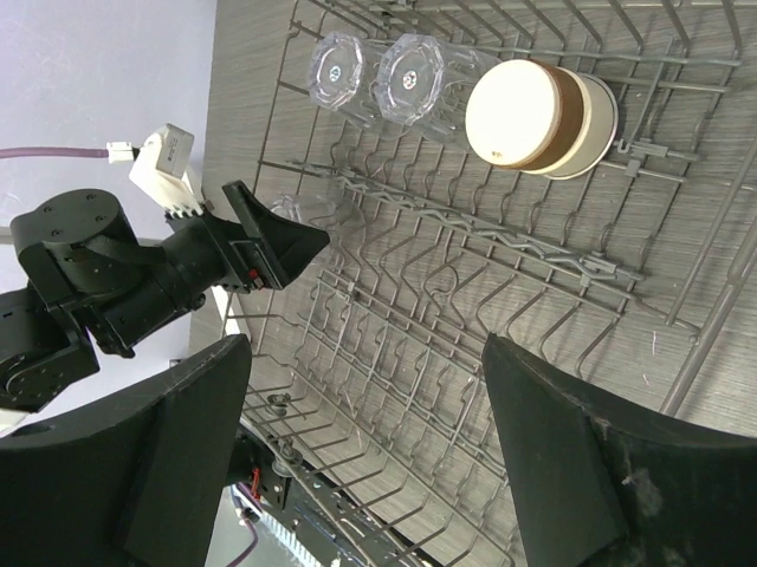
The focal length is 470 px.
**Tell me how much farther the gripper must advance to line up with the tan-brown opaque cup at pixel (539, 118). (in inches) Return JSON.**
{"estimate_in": 7.0}

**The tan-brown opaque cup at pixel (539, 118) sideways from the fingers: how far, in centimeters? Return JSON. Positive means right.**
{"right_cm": 10.4}

